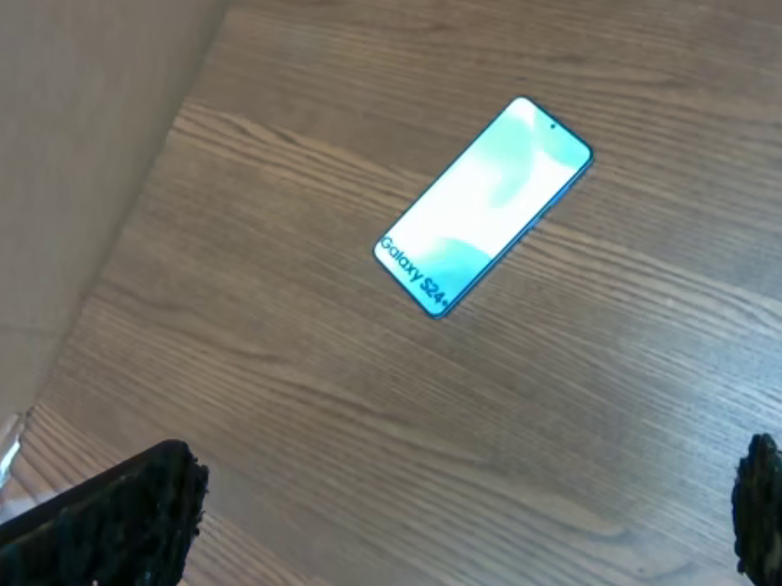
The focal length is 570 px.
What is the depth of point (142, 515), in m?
0.080
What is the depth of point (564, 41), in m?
0.416
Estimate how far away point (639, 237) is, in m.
0.374
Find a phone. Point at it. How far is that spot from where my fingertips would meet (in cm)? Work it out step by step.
Where the fingertips would meet: pixel (470, 473), depth ≈ 9.5 cm
Phone: pixel (522, 163), depth ≈ 39.6 cm
Ahead = object depth − fingertip depth = 39.6 − 9.5 = 30.1 cm
Right of the fingertips ≈ 3.3 cm
Down from the fingertips ≈ -10.9 cm
Distance = √(ahead² + right² + down²) = √(30.1² + 3.3² + (-10.9)²) = 32.2 cm
